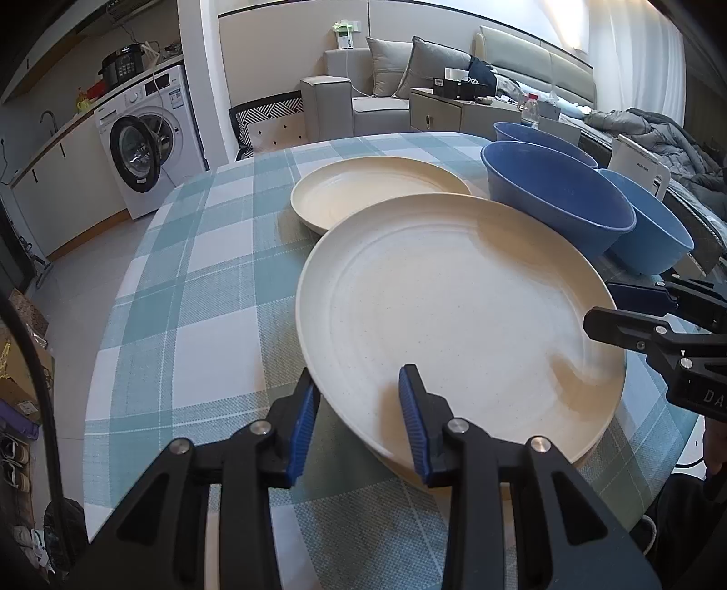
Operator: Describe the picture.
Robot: A black gripper is close to cream plates and blue bowls on a table with a checked cloth, with a sofa, a bed and a washing machine in the room behind.
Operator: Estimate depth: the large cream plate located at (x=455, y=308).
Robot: about 0.163 m
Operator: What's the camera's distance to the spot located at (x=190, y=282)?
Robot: about 0.239 m
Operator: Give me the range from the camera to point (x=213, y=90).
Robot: about 1.045 m
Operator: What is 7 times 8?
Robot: 56
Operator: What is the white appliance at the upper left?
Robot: A washing machine
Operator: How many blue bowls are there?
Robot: Three
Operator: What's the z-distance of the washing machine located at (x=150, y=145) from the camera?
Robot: about 0.894 m
